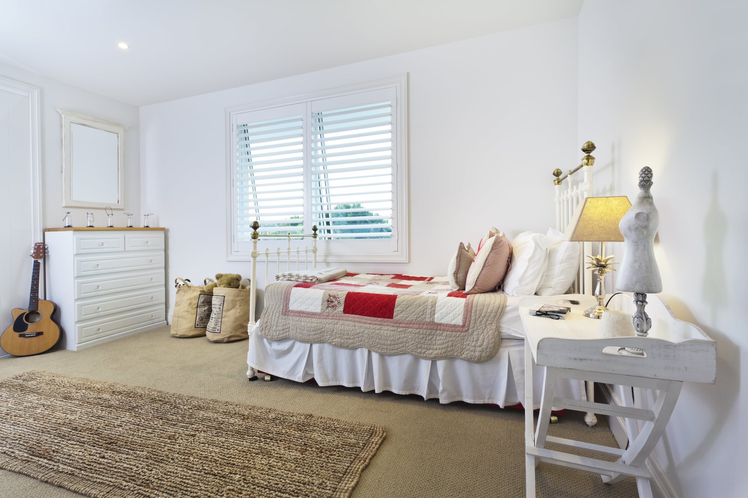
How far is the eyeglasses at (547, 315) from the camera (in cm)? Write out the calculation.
Edge pixels: (534, 313), (564, 316)
Real size ≈ 11.8 cm
Apparent size = sqrt((564 - 534)^2 + (316 - 313)^2) = 30 px
Focal length ≈ 370 px
Depth = focal length * real size / apparent size = 370 * 11.8 / 30 = 145.5 cm
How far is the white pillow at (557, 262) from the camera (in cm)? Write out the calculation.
Edge pixels: (558, 231), (546, 296)
Real size ≈ 37.4 cm
Apparent size = sqrt((558 - 546)^2 + (296 - 231)^2) = 66 px
Depth = focal length * real size / apparent size = 370 * 37.4 / 66 = 209.7 cm
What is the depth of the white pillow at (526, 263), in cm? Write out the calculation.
Edge pixels: (533, 232), (520, 296)
Real size ≈ 36.7 cm
Apparent size = sqrt((533 - 520)^2 + (296 - 232)^2) = 65 px
Depth = focal length * real size / apparent size = 370 * 36.7 / 65 = 208.9 cm
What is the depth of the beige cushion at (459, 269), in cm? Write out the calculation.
Edge pixels: (468, 242), (453, 290)
Real size ≈ 31.9 cm
Apparent size = sqrt((468 - 453)^2 + (290 - 242)^2) = 50 px
Depth = focal length * real size / apparent size = 370 * 31.9 / 50 = 236.1 cm
